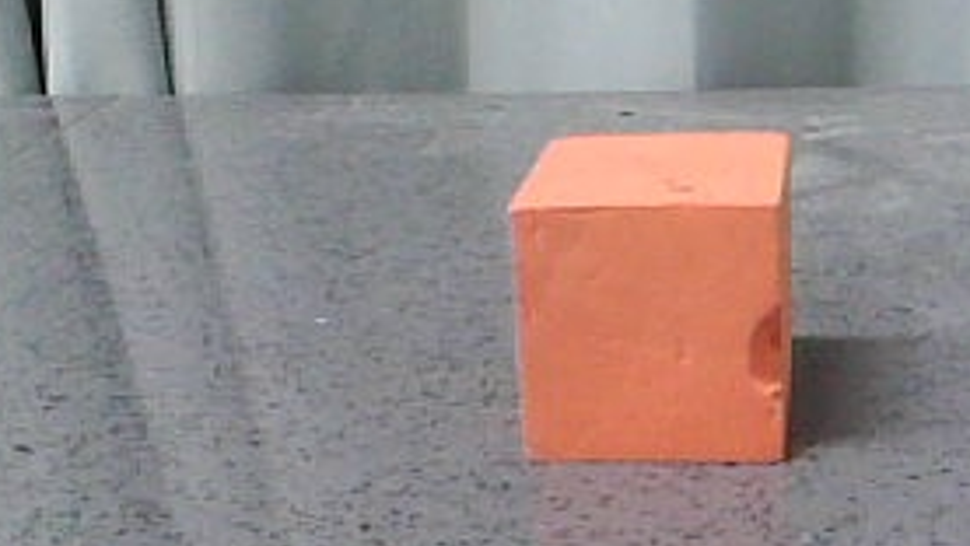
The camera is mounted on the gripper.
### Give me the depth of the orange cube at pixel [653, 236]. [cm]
Maybe 37.3 cm.

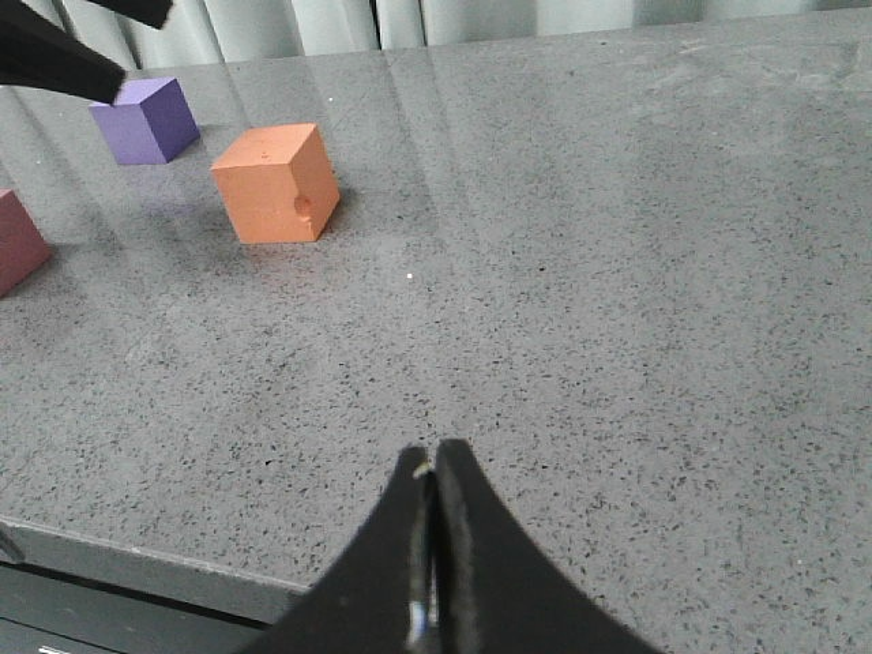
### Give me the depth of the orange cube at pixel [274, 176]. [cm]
Maybe 44.9 cm.

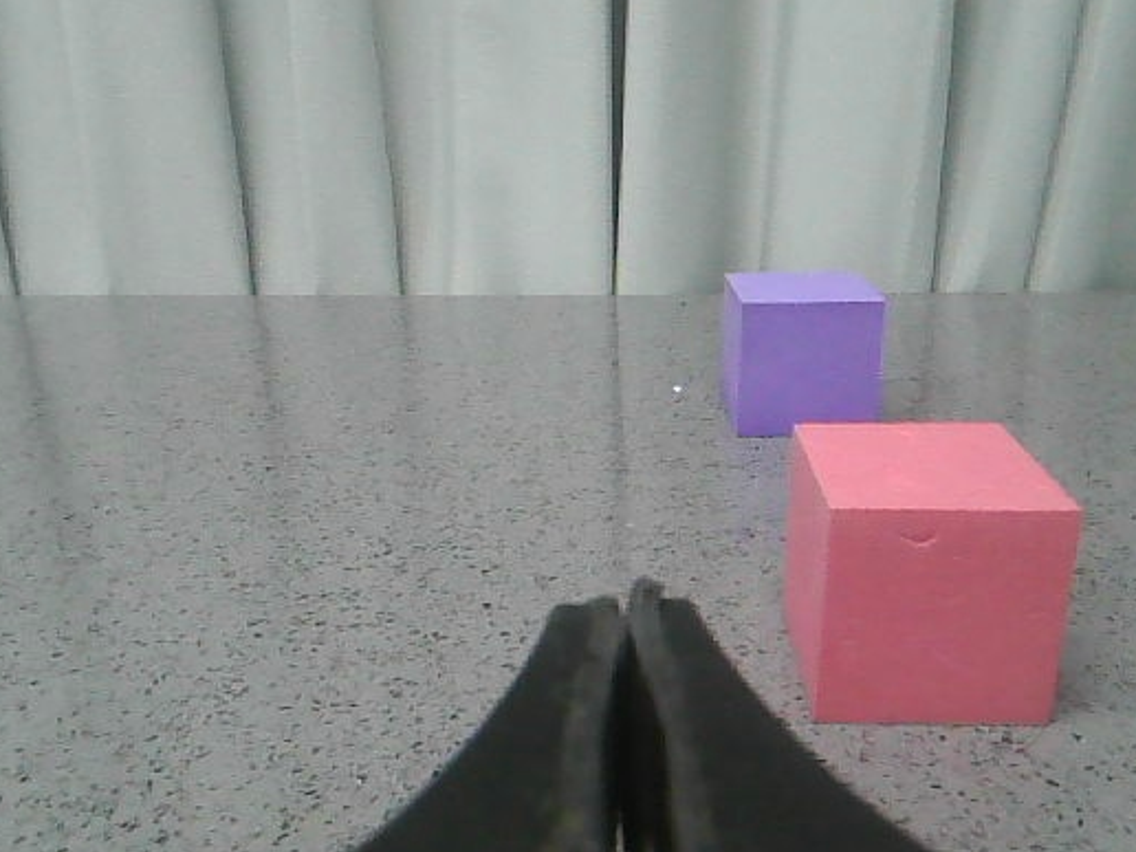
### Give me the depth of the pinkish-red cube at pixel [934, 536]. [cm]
Maybe 25.7 cm.

